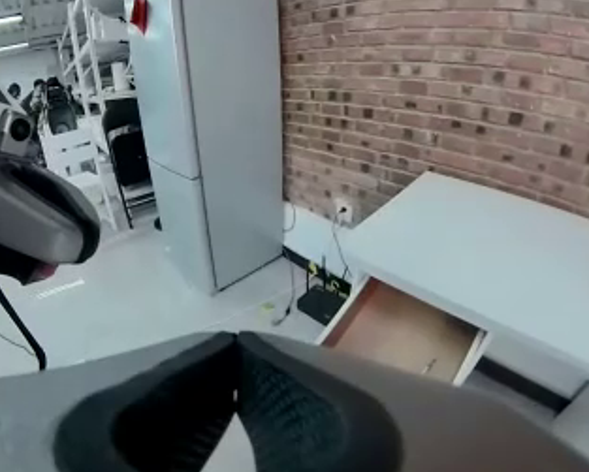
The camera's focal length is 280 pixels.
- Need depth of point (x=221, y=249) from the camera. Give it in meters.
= 1.41
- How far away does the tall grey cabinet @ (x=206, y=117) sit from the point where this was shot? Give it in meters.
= 1.05
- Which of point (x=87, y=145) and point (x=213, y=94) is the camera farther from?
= point (x=87, y=145)
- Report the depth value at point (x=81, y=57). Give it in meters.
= 1.87
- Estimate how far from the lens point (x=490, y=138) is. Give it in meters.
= 0.85
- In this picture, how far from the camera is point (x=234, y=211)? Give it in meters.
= 1.37
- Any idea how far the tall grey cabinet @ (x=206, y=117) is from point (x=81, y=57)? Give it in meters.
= 2.18
